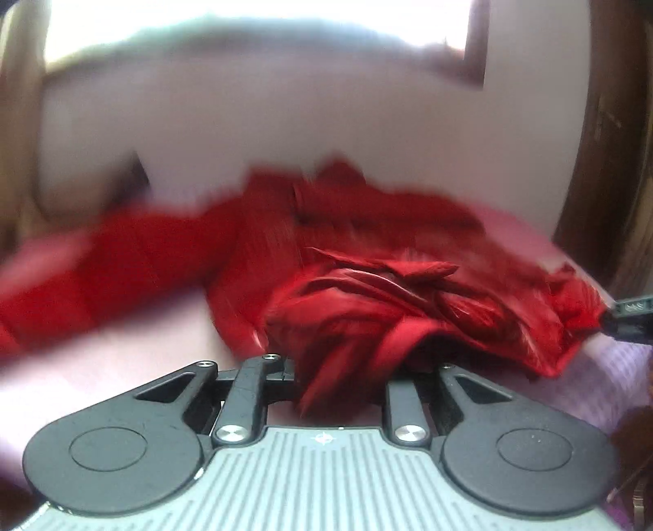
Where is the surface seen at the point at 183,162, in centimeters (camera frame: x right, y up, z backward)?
(-31.9, 25.7, -64.3)

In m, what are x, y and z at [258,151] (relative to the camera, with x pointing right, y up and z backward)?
(-0.140, 0.277, -0.664)

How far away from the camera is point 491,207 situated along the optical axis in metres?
0.84

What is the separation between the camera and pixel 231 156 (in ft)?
2.16

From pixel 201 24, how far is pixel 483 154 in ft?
2.63

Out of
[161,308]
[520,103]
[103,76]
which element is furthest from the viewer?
[520,103]

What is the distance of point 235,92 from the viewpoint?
0.58m

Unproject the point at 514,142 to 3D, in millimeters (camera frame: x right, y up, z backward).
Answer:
(586, 389, -730)

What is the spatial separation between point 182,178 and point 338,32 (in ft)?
1.64

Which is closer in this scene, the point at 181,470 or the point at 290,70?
the point at 181,470

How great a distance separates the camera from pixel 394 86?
621 mm

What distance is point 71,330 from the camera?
0.25m

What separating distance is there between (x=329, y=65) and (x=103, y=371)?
0.69 m

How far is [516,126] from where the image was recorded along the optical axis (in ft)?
2.30

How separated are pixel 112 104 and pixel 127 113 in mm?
50

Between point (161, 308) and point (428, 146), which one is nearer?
point (161, 308)

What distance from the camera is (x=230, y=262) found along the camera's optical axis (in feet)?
1.22

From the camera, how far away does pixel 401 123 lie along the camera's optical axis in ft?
2.21

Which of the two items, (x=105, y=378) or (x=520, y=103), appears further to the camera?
(x=520, y=103)

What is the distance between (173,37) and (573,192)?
54.40 inches

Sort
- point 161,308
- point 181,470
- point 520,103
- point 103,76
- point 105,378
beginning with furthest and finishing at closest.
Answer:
point 520,103 > point 103,76 > point 161,308 > point 105,378 > point 181,470

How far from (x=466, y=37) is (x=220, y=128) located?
66.6 centimetres

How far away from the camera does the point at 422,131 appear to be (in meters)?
0.69
